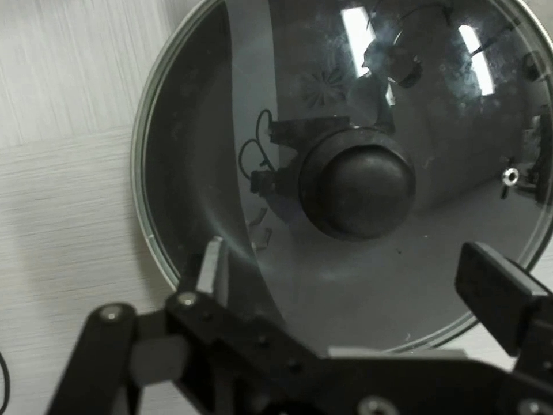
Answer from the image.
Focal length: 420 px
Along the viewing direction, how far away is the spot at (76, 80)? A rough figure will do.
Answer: 0.34 metres.
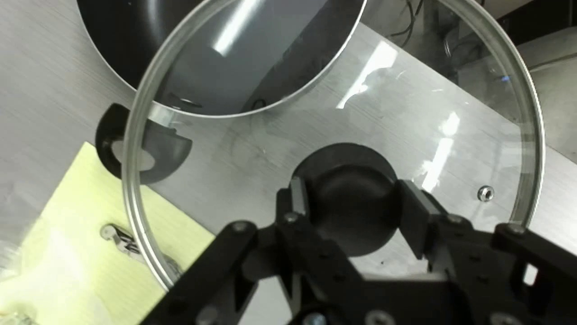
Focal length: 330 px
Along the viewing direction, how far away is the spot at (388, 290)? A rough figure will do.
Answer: 0.09 metres.
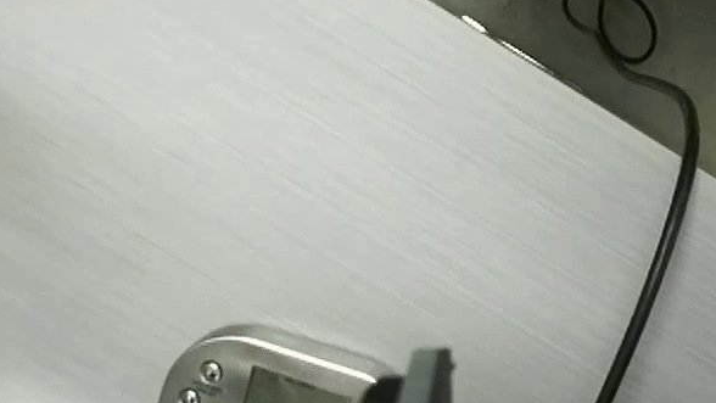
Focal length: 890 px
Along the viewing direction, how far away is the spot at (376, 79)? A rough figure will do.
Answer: 0.53 metres.
